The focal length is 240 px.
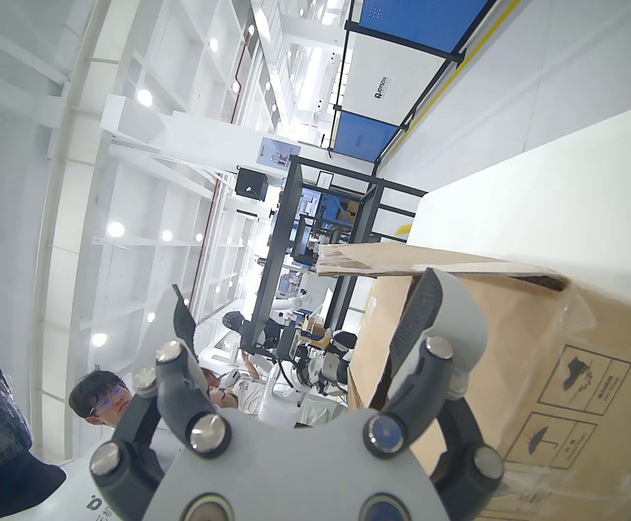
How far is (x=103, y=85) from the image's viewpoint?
8.533 feet

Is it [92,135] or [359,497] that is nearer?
[359,497]

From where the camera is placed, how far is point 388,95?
9.746ft

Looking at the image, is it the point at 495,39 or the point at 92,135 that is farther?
the point at 92,135

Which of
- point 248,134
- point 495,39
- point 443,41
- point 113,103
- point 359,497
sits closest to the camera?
point 359,497

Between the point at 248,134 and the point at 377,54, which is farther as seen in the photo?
the point at 248,134

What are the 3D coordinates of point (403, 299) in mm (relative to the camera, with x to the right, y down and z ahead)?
(119, 50, 305)

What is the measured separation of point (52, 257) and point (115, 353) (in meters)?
2.115

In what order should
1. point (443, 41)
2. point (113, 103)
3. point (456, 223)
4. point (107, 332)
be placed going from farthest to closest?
point (107, 332)
point (113, 103)
point (443, 41)
point (456, 223)

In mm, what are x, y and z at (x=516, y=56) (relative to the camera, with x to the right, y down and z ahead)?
(1318, -1306, 1343)

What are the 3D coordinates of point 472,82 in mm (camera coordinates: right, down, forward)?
(1361, -1507, 1863)

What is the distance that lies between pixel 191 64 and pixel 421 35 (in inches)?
138.43

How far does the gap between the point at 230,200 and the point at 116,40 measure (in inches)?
148.17

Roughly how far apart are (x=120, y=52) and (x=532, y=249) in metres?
4.093

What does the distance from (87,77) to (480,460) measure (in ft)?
14.267

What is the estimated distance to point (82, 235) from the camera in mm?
3125

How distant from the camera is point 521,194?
1.118 ft

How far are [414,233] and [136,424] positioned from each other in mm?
757

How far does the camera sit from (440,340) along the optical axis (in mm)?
75

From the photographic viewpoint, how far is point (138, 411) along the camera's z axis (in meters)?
0.073

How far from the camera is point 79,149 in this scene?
2917 mm

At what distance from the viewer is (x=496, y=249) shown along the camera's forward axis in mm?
370

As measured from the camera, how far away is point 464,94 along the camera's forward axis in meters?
1.933
